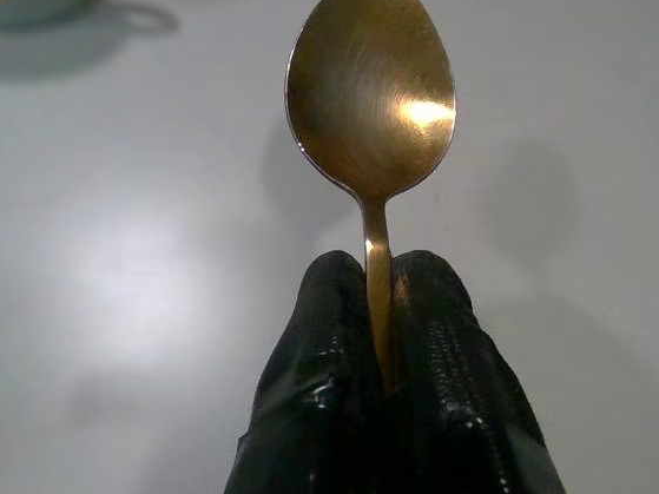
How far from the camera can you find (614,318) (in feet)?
0.585

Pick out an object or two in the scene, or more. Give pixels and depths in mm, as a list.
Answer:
- gold spoon (369, 81): 119 mm

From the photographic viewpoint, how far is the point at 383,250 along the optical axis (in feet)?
0.345

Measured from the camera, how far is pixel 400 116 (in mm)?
120

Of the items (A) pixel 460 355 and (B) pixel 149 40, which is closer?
(A) pixel 460 355

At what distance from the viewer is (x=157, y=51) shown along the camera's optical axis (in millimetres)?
248

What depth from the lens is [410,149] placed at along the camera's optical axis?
0.393 ft

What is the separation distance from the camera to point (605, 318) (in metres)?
0.178

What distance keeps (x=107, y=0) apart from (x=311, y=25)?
0.212 m

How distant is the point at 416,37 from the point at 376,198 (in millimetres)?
44

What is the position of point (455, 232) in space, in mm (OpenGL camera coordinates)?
(51, 6, -194)

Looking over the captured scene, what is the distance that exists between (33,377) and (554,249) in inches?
7.59

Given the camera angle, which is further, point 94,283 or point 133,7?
point 133,7

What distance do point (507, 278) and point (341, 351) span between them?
0.135 meters

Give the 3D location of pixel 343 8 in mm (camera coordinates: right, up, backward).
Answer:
(4, 60, -118)

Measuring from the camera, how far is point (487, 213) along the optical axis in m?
0.201

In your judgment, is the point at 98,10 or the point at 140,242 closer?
the point at 140,242

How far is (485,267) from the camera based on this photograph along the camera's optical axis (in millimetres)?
186
